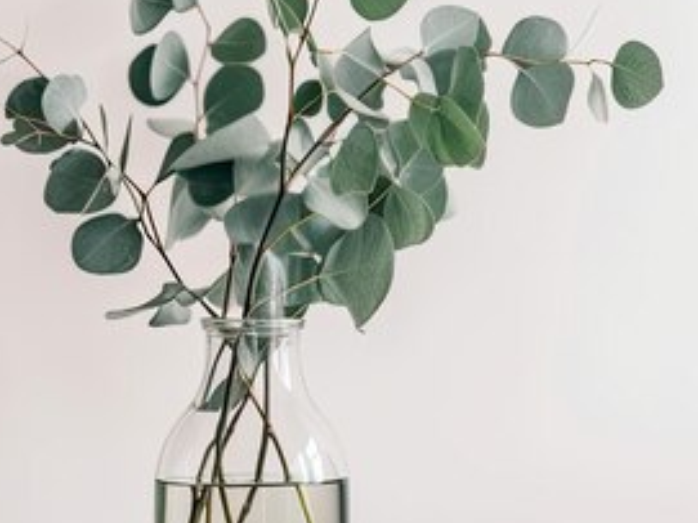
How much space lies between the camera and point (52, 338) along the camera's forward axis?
5.32ft

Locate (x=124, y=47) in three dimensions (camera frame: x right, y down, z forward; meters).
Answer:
(-0.20, -0.19, 1.63)

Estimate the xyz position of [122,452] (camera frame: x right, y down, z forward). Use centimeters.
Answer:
(-20, 17, 162)

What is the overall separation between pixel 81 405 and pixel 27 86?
31cm

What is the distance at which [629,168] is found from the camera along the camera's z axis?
1647 mm

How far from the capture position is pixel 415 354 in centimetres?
164

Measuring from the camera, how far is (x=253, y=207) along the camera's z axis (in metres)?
1.34

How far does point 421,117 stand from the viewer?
4.28 feet

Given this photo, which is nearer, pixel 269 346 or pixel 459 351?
pixel 269 346

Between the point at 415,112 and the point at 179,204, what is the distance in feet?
0.66

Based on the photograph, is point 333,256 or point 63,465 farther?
point 63,465

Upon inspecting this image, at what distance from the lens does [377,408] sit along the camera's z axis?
1.63 m

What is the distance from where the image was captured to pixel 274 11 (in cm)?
138

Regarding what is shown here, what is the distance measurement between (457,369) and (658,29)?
364mm

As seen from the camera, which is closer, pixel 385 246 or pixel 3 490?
pixel 385 246

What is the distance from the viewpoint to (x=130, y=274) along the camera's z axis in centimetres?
162

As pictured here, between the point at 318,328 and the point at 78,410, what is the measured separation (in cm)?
22

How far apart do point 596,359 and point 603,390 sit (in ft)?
0.10

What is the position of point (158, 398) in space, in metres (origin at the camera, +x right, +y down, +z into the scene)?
(-0.17, 0.12, 1.62)

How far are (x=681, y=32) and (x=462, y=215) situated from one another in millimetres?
265

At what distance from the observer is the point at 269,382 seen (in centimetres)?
137
